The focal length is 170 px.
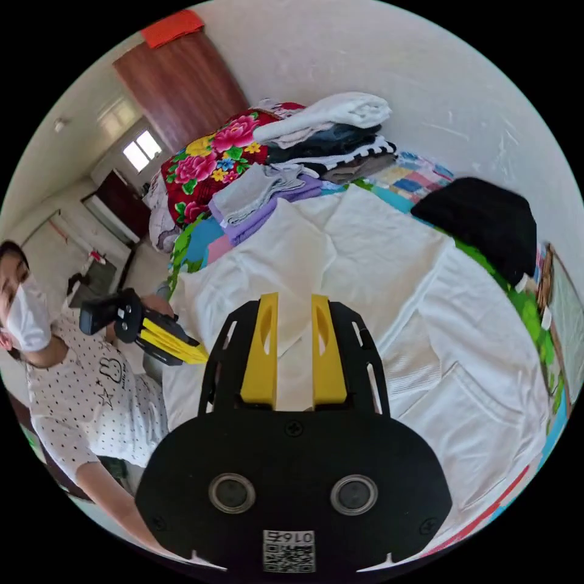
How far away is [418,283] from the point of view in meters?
0.204

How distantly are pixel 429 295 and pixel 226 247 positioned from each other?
1.628 ft

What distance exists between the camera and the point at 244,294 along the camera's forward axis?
0.313m

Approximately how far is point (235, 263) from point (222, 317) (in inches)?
4.87

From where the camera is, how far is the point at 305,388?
7.80 inches

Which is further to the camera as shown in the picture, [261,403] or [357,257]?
[357,257]

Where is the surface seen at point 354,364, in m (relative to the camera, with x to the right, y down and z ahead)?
(0.027, 0.030, 0.070)

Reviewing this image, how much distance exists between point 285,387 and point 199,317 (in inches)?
8.41

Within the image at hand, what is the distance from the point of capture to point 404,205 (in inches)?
13.06

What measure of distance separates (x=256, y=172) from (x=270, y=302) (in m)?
0.675

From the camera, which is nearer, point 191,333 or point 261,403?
point 261,403

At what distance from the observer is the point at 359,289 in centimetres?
26.0

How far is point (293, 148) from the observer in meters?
0.424

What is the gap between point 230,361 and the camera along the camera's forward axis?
7.1cm

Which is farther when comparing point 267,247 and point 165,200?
point 165,200

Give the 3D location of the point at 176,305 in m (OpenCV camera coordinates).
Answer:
(-0.320, 0.023, 0.402)

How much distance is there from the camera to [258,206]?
16.06 inches

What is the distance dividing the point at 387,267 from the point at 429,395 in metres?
0.202

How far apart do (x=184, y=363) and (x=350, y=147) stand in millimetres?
707

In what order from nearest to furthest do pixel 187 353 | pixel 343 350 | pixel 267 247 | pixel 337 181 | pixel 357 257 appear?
pixel 343 350 < pixel 187 353 < pixel 357 257 < pixel 267 247 < pixel 337 181

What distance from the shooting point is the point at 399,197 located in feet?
1.158

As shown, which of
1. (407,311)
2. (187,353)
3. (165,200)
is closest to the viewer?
(407,311)

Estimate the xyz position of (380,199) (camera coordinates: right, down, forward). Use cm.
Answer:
(19.9, -22.4, 32.7)
